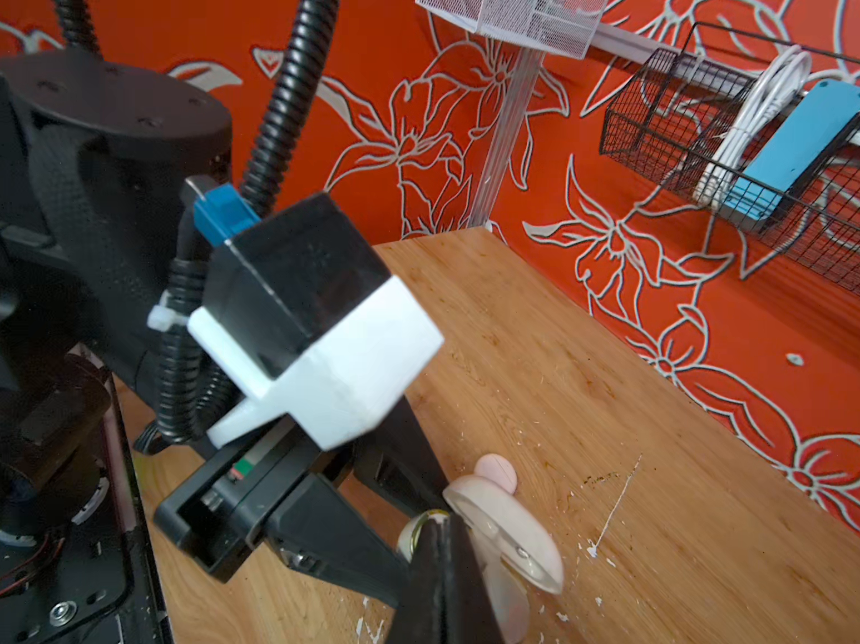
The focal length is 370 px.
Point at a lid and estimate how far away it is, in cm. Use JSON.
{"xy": [502, 522], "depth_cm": 14.0}
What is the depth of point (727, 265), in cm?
58.6
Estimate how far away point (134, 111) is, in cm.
11.8
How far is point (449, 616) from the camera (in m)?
0.065
